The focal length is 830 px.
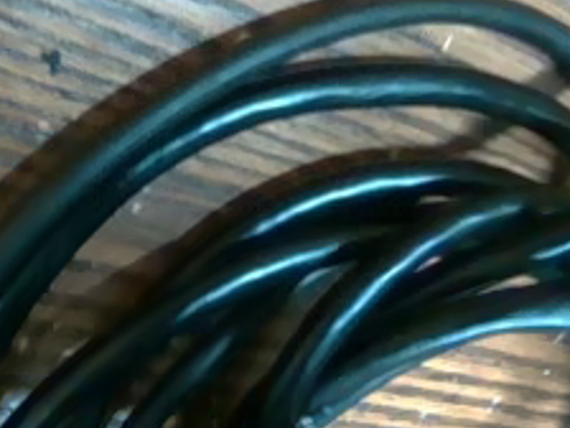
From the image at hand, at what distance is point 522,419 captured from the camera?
13.4 cm

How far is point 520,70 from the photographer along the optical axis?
103 mm

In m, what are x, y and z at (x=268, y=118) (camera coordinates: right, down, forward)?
(-0.002, -0.010, 0.088)

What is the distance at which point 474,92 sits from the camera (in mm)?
97

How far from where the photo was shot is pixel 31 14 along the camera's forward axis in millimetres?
77

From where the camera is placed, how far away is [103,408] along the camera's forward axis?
96mm

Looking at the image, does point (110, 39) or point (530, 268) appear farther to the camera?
point (530, 268)

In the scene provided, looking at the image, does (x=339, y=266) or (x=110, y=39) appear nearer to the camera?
(x=110, y=39)

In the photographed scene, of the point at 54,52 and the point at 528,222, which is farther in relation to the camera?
the point at 528,222

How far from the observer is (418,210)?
10.2 centimetres

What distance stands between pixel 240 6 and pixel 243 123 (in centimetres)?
1.2

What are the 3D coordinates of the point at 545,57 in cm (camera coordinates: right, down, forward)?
(3.3, -2.0, 10.4)

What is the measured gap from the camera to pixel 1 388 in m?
0.09

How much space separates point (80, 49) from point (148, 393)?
0.137 ft

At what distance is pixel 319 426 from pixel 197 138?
0.136 feet

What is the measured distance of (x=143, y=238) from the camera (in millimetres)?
91

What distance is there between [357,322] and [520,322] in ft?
0.06

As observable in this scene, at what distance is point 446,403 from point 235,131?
0.198 feet

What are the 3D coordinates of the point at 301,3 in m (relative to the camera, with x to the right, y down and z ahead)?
(0.002, -0.022, 0.087)

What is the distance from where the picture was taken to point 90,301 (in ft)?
0.30
